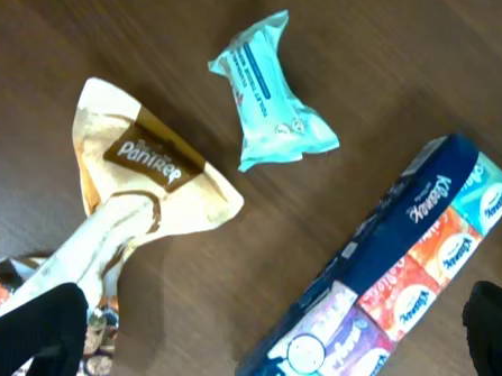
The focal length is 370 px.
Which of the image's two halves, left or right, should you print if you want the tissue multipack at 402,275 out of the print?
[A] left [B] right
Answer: A
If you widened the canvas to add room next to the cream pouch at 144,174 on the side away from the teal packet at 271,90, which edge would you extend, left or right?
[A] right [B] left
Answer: B
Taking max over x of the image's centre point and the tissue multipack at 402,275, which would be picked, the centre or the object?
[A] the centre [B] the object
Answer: B
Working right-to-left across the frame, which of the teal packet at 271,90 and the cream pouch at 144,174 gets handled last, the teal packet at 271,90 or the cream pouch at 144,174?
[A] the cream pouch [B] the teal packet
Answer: A
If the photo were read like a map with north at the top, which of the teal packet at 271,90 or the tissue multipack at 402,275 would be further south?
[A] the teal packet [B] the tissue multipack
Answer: B
